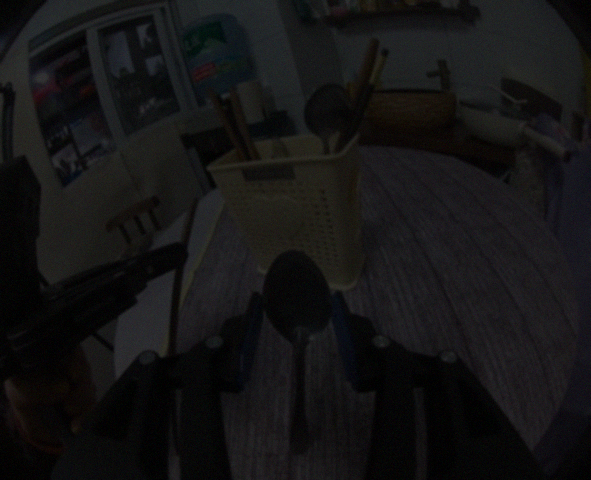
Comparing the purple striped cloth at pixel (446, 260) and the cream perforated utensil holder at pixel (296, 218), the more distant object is the purple striped cloth.
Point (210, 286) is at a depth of 0.303m.
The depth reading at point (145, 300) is 0.309m.
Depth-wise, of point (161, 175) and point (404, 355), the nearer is point (404, 355).
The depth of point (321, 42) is 0.792m.
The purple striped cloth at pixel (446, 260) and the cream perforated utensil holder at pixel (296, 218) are 0.192m apart.
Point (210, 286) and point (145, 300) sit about 0.131m from each other.
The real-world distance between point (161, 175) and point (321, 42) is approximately 0.982m.
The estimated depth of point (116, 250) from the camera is 0.763m.
